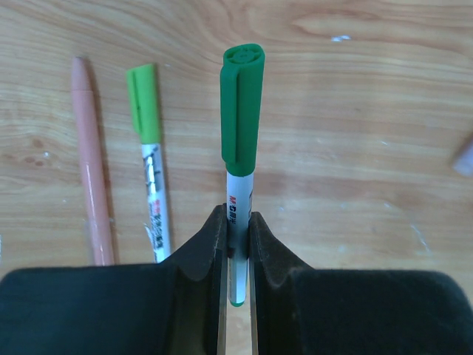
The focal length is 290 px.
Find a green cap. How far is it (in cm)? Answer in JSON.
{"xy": [244, 61], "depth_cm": 7.7}
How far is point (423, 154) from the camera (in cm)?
17.8
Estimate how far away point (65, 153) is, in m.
0.16
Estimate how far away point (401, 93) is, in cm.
16.8
